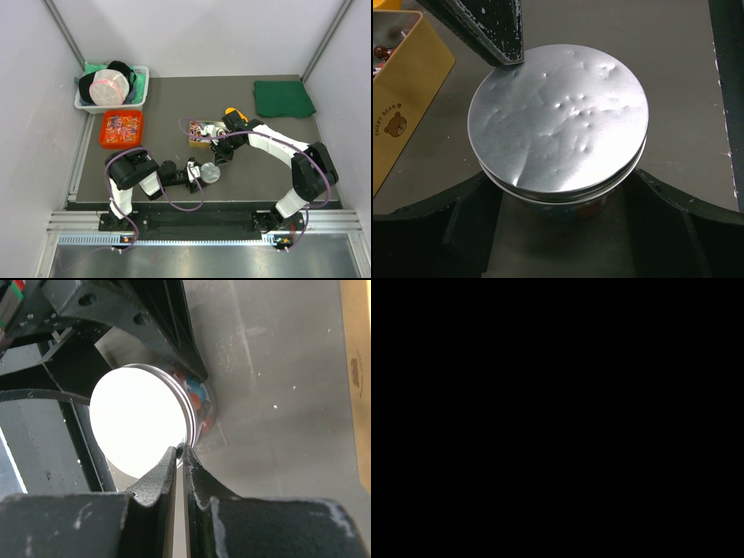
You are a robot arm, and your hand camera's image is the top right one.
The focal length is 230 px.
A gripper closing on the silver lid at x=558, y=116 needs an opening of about 0.08 metres.
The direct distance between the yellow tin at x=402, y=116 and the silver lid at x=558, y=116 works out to 0.16 metres.
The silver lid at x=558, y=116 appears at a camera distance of 0.10 metres.
